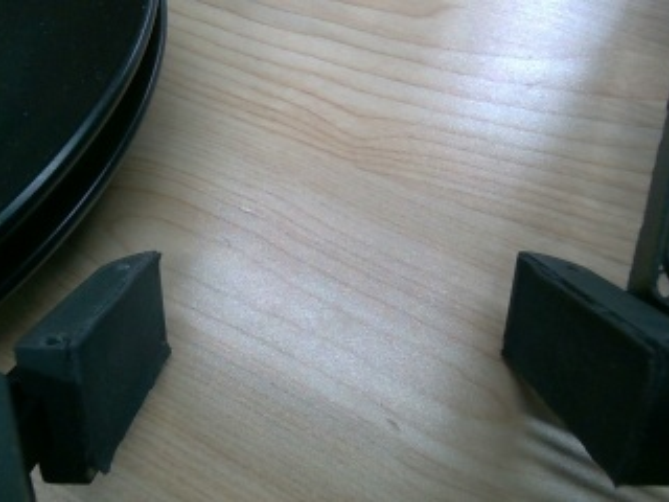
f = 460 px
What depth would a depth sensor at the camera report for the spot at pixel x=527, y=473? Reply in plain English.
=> The spot at pixel x=527, y=473 sits about 3.7 in away.
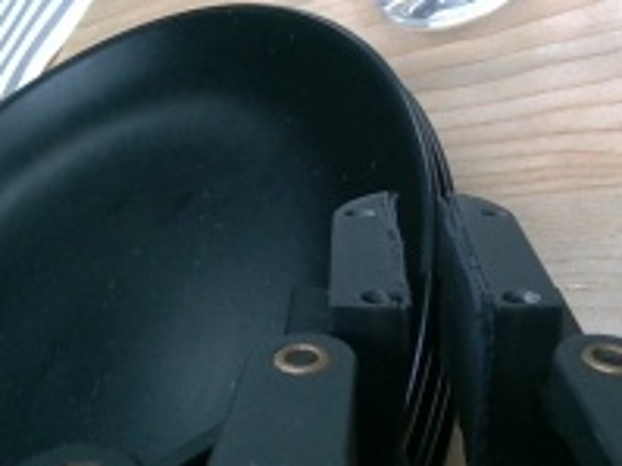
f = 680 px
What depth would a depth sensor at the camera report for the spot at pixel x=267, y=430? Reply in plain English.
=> The spot at pixel x=267, y=430 sits about 2.4 in away.
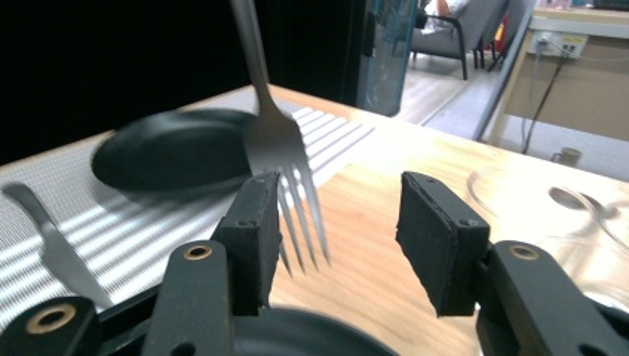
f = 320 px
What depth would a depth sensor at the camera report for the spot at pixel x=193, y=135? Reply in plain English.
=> The spot at pixel x=193, y=135 sits about 17.2 in away.
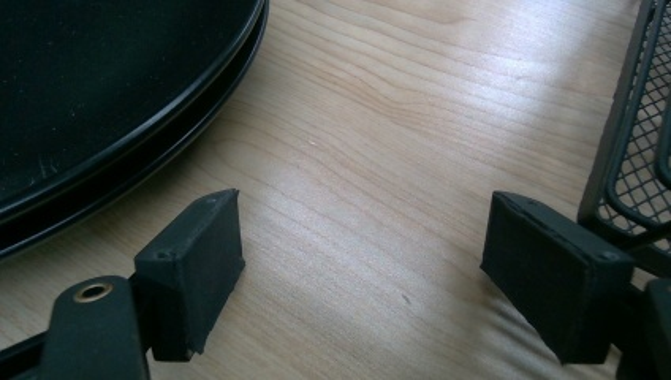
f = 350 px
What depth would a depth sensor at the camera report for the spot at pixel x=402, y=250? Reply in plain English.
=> The spot at pixel x=402, y=250 sits about 4.2 in away.
